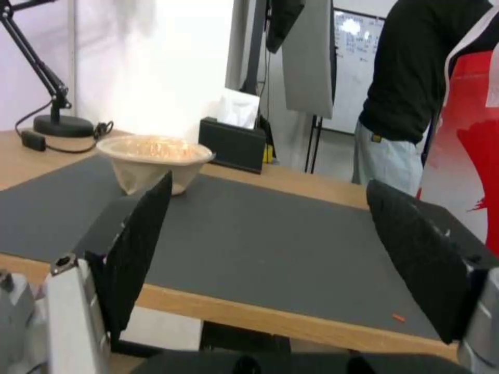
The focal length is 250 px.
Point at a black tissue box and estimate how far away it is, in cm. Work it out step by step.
Position in the image: (238, 147)
Endpoints: (198, 137), (263, 152)
Apparent size = √((263 − 198)² + (152 − 137)²) = 67 px
Physical size ≈ 19.1 cm
Depth = focal length × physical size / apparent size = 250 × 19.1 / 67 = 71.3 cm
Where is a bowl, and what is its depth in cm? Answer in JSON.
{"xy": [143, 159], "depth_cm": 40.1}
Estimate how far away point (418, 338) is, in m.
0.286
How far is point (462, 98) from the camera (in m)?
0.411
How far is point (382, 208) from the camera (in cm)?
11.5
